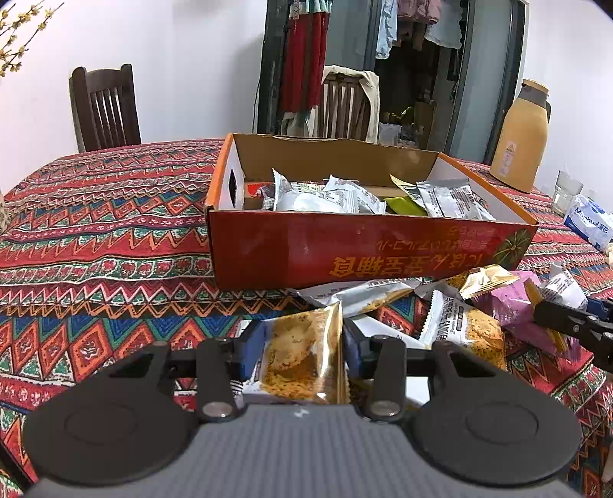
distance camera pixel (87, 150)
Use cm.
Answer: Approximately 60.8 cm.
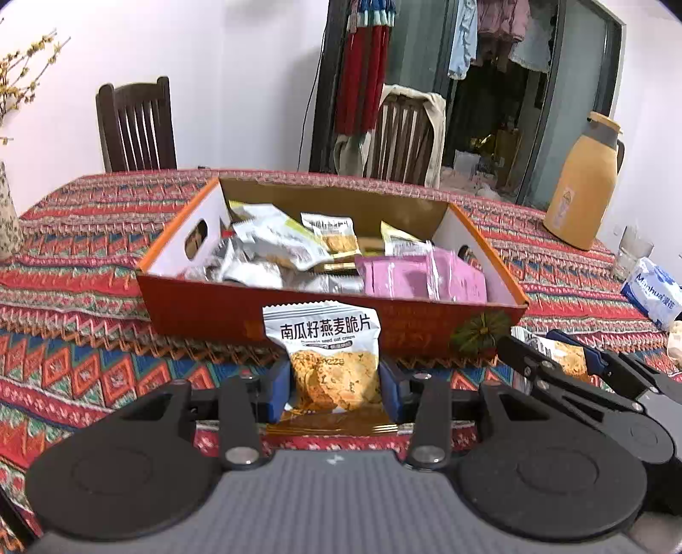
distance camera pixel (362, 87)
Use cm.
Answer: Approximately 127.0 cm.
